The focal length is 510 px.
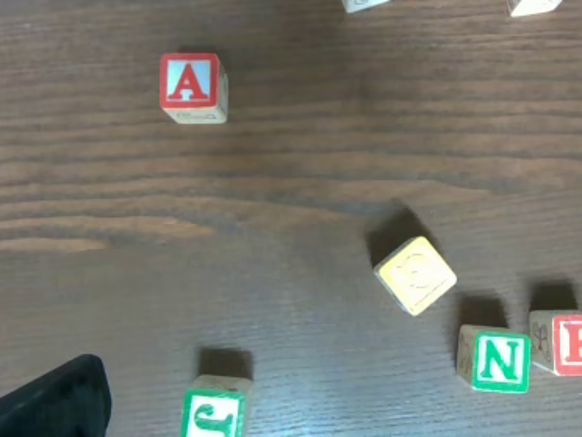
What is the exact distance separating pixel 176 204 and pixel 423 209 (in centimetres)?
14.1

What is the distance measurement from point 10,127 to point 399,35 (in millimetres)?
233

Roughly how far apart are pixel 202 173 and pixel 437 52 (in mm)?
156

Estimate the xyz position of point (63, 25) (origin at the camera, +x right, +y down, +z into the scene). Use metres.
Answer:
(-0.133, -0.113, 0.310)

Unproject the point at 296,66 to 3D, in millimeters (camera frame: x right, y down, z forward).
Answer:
(4, -90, 300)

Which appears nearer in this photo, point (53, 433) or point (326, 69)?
point (53, 433)

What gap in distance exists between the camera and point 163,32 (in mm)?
306

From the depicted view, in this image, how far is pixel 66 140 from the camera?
30.4 centimetres

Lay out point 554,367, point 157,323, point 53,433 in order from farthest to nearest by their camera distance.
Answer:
point 157,323 → point 554,367 → point 53,433

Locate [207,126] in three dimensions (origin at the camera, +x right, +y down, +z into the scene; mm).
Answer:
(-47, -54, 300)

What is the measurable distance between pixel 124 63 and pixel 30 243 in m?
0.115

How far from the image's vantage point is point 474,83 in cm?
29.3

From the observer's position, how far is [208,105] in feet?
0.883

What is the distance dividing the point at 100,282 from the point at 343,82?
0.587 feet

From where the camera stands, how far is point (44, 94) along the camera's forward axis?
0.307 m

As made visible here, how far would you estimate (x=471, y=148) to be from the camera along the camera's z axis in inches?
11.41

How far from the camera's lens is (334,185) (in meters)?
0.293

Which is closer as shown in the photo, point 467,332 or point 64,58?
point 467,332

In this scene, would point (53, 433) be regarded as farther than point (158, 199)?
No

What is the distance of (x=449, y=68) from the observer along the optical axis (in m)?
0.294

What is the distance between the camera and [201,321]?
291 mm

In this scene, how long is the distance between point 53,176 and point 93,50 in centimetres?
7.6

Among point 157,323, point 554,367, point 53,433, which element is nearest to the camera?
point 53,433
